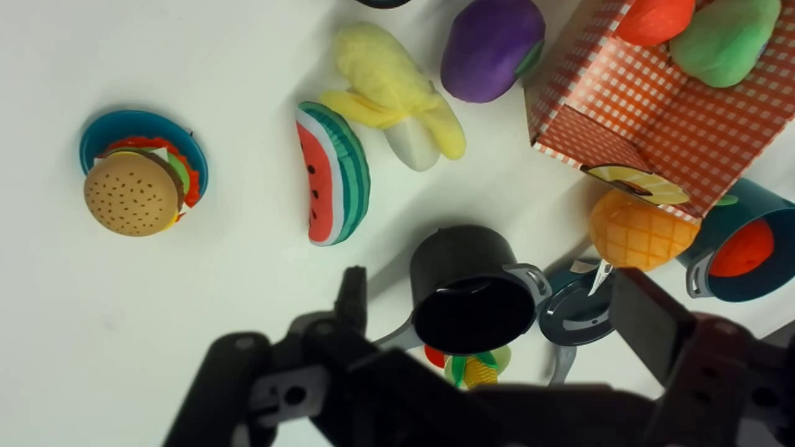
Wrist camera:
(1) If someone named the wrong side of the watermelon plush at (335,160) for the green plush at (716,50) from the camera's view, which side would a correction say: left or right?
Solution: right
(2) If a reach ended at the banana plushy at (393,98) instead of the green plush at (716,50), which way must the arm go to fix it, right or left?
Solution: right
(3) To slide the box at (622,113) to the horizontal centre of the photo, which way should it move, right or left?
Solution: left
